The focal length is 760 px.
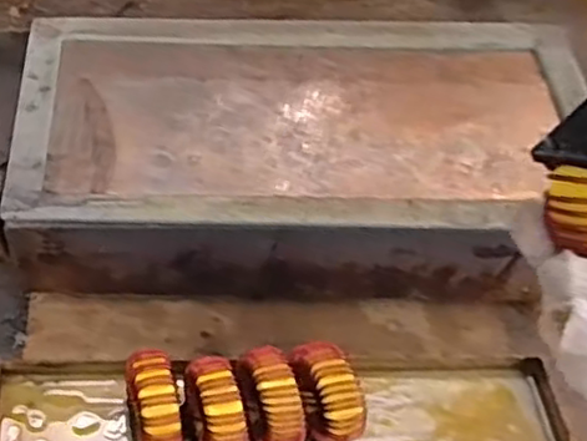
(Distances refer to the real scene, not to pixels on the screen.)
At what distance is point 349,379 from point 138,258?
127 mm

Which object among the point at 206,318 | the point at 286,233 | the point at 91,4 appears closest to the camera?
the point at 286,233

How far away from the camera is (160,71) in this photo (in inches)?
18.14

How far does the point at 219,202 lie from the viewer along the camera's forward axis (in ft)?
1.316

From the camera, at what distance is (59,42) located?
1.517 ft

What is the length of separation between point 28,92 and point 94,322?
0.141 metres

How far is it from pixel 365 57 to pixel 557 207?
0.848 feet

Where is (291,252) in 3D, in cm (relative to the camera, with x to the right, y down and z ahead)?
(-0.2, 1.7, 41.3)

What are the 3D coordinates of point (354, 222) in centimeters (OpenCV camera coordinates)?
(3.0, 0.1, 40.5)

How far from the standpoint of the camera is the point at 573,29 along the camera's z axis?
2.256 ft

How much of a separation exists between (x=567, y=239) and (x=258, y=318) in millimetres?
227

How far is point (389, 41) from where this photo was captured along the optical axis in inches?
19.92

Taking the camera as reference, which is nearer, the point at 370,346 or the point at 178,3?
the point at 370,346

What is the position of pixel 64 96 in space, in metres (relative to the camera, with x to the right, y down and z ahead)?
(-0.134, -0.073, 0.434)

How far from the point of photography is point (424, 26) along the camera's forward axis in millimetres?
518

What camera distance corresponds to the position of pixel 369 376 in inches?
17.12

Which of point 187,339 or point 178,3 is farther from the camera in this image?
point 178,3

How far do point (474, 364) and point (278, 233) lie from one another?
13.5 cm

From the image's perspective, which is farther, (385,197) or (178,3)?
(178,3)

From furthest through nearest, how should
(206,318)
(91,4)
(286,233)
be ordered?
(91,4)
(206,318)
(286,233)

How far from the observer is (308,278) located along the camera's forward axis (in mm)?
432

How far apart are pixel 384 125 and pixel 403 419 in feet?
0.542

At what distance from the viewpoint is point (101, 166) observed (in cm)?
40.7
